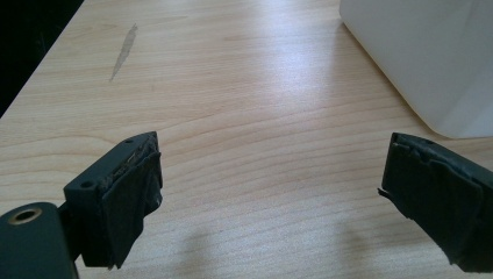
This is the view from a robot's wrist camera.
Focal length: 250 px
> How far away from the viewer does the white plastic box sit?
Roughly 5.0 inches.
